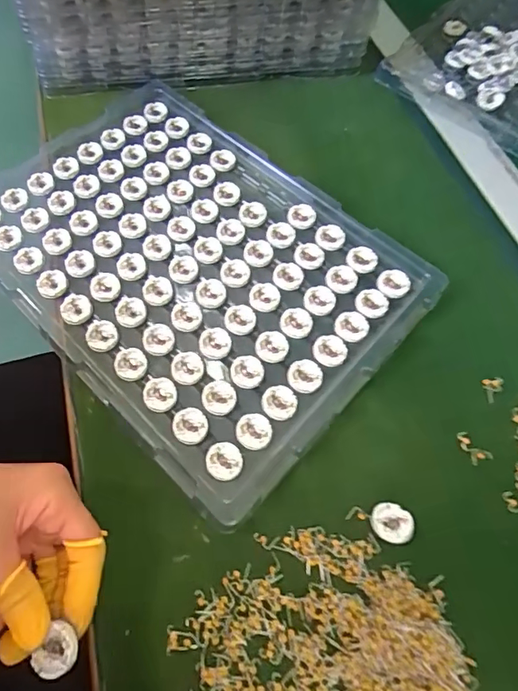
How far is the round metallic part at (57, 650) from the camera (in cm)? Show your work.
Edge pixels: (72, 626), (41, 679)
Actual span ≈ 3.1 cm
Apparent span = √((72 − 41)² + (679 − 626)²) = 61 px
Focal length ≈ 490 px
Depth = focal length × actual span / apparent span = 490 × 3.1 / 61 = 24.9 cm
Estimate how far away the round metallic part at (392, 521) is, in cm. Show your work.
Edge pixels: (370, 523), (415, 523)
Actual span ≈ 2.8 cm
Apparent span = 415 − 370 = 45 px
Depth = focal length × actual span / apparent span = 490 × 2.8 / 45 = 30.5 cm
